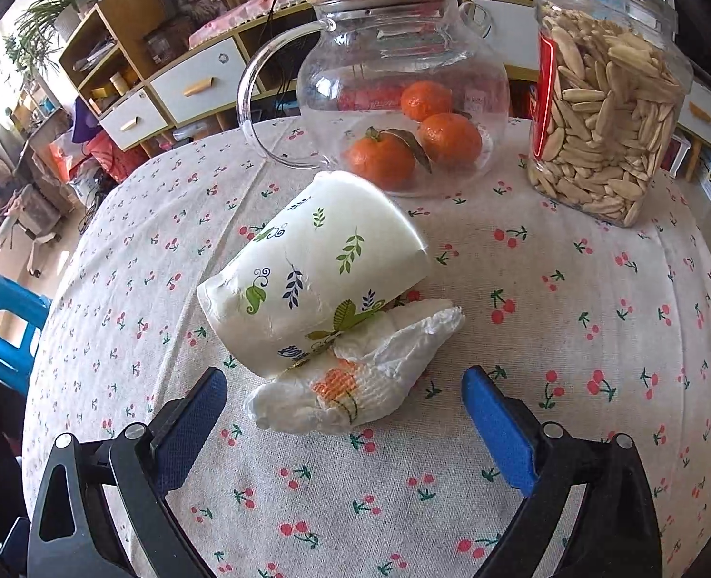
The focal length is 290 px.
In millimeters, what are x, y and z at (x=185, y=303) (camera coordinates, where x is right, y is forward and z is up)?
(-108, 164, -10)

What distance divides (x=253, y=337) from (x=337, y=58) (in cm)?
13.9

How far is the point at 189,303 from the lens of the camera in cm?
16.3

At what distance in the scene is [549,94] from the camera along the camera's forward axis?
9.7 centimetres

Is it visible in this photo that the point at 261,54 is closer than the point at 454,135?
Yes

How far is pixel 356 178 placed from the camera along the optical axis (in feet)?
0.350

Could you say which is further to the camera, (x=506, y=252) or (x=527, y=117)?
(x=527, y=117)

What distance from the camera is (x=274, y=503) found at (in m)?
0.104

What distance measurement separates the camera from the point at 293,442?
0.118m

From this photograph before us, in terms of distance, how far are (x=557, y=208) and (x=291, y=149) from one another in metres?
0.200

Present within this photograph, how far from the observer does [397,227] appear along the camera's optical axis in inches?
3.80

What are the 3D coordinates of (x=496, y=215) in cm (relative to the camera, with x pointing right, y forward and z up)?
(7.9, 14.7, 4.1)

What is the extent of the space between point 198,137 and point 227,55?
363 millimetres

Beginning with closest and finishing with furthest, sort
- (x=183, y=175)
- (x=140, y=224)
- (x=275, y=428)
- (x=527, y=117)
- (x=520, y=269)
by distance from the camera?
1. (x=275, y=428)
2. (x=520, y=269)
3. (x=140, y=224)
4. (x=183, y=175)
5. (x=527, y=117)

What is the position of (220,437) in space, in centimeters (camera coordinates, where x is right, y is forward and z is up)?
(-6.8, 12.4, -7.6)

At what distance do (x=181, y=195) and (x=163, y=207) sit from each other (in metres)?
0.023

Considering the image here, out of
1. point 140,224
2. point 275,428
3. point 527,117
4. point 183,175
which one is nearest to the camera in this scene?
point 275,428

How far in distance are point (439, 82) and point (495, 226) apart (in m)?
0.082

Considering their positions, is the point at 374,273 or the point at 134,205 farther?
the point at 134,205

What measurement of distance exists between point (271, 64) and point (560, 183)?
77.5cm

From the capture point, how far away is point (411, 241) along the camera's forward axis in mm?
97

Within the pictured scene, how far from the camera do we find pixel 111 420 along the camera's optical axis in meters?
0.137

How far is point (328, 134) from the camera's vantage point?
0.511 feet
